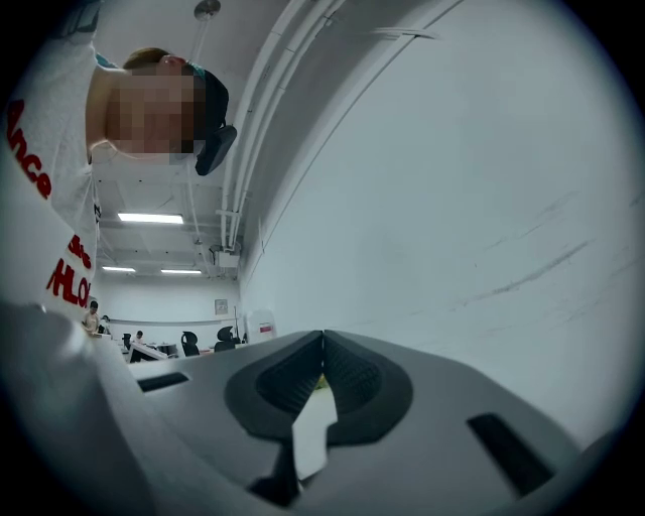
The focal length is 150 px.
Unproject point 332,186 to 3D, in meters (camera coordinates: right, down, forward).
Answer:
(0.041, -0.361, 0.766)

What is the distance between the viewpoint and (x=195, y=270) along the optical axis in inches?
128.04

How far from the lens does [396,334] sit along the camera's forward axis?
450 mm

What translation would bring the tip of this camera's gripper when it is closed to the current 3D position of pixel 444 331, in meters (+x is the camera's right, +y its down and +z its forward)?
(0.340, 0.157, 0.224)

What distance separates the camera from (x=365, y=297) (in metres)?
0.57

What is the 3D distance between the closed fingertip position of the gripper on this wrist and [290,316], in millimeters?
1133

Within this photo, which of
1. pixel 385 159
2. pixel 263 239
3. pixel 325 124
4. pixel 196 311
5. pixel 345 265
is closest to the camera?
pixel 385 159

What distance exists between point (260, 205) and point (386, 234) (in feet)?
6.88

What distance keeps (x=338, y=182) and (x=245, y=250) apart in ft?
10.08

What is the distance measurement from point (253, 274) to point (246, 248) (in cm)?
96.8

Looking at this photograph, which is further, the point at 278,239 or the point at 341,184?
the point at 278,239

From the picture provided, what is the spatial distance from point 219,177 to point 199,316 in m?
3.88

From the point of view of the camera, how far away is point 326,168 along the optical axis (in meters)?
0.82

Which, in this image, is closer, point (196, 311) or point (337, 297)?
point (337, 297)

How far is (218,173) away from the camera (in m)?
2.03

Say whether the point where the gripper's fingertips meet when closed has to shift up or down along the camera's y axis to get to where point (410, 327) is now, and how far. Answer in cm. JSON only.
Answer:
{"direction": "down", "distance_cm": 17.2}

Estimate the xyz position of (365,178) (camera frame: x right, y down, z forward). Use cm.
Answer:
(17.1, -31.8, 58.6)

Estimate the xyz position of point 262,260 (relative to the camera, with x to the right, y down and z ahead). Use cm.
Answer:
(-79.8, 6.9, 188.9)

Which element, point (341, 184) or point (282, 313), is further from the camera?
point (282, 313)

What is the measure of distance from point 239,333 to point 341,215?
4.97m

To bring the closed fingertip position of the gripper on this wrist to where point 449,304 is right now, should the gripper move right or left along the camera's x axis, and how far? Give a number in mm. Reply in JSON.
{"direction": "right", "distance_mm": 344}

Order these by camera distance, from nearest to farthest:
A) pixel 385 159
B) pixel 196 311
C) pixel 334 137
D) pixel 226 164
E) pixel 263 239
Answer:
1. pixel 385 159
2. pixel 334 137
3. pixel 226 164
4. pixel 263 239
5. pixel 196 311

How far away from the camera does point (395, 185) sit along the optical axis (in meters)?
0.47

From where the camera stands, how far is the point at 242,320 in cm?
388.5

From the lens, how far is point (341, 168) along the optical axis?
70.9cm

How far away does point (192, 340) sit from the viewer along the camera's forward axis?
3.964 ft

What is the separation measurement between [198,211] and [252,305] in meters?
2.16
